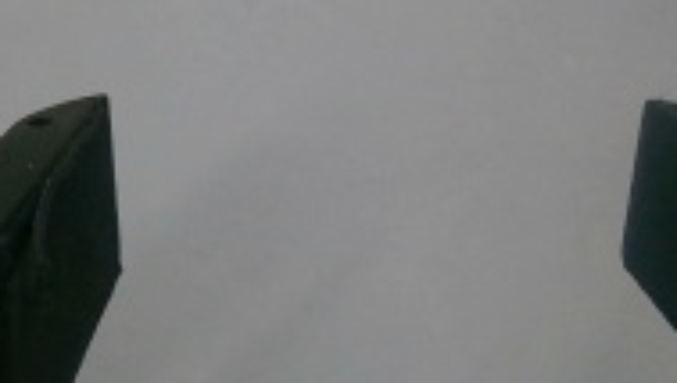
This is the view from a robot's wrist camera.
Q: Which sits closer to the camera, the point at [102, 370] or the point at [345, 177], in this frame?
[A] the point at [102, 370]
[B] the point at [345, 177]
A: A
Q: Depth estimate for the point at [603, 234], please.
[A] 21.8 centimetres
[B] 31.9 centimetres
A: A
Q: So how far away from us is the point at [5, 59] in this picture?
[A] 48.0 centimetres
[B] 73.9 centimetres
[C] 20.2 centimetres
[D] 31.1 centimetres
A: C
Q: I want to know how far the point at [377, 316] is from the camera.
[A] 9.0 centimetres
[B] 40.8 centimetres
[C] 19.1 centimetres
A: C
